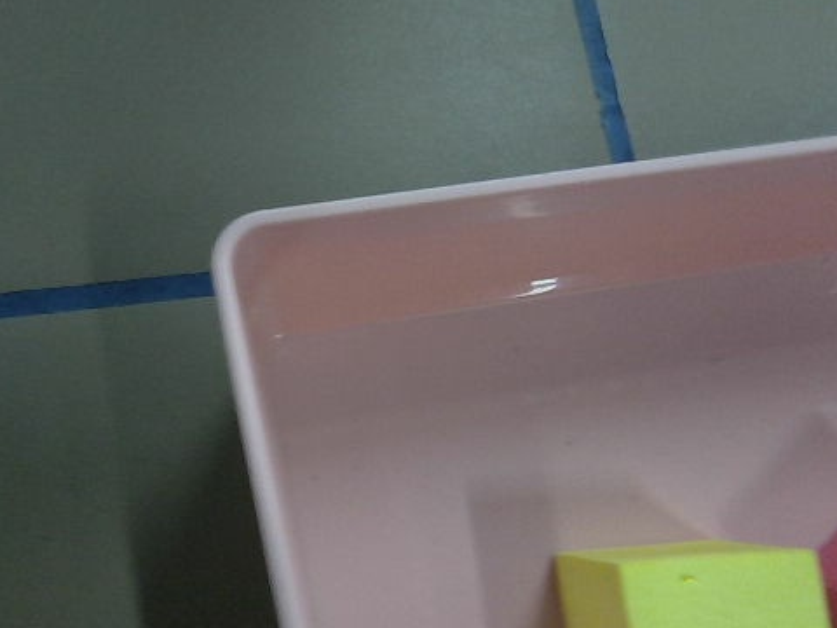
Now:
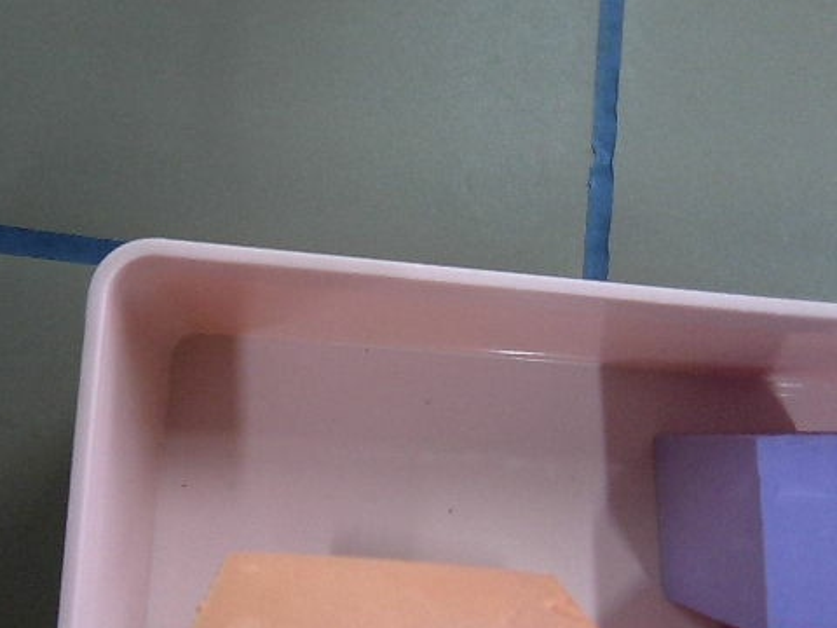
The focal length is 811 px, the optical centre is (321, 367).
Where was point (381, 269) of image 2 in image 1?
[462, 191]
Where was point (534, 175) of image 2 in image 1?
[552, 128]
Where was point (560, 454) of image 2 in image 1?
[651, 368]
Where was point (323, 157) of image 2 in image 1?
[360, 159]
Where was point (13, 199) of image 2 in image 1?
[96, 260]
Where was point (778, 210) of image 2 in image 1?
[781, 105]
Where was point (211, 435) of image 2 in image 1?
[325, 426]
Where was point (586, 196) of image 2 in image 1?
[604, 135]
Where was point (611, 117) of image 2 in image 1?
[605, 63]
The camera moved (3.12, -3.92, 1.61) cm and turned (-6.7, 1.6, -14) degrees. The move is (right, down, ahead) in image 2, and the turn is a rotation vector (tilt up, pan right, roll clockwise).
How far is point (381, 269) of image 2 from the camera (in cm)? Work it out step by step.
Match in image 1: (462, 191)
Lens distortion: small
With the camera's turn undone = (462, 191) rotated by (6.7, -1.6, 14) degrees = (494, 129)
Disparity in y = 129 - 269 = -140 px
Pixels from centre = 129 - 367 = -238 px
Depth = (focal length · move down - pixels from centre · move ahead) / disparity = (811 · (-3.92) - (-238) · 1.61) / (-140) = (-3179.12 - (-383.18)) / (-140) = -2795.94 / (-140) = 20.0 cm
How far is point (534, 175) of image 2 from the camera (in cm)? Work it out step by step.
Match in image 1: (552, 128)
Lens distortion: small
With the camera's turn undone = (552, 128) rotated by (6.7, -1.6, 14) degrees = (600, 88)
Disparity in y = 88 - 175 = -87 px
Pixels from centre = 88 - 367 = -279 px
Depth = (focal length · move down - pixels from centre · move ahead) / disparity = (811 · (-3.92) - (-279) · 1.61) / (-87) = (-3179.12 - (-449.19)) / (-87) = -2729.93 / (-87) = 31.4 cm
